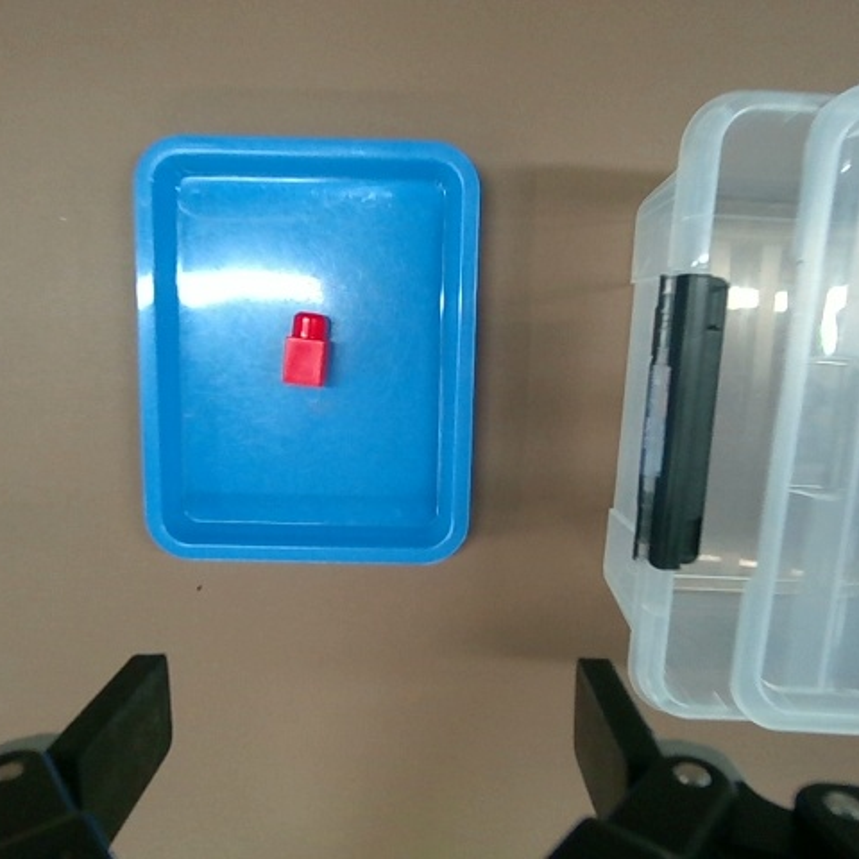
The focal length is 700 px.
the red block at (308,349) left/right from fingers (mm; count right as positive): -73
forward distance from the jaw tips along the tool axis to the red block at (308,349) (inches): 15.1
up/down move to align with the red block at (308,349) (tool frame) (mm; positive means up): 97
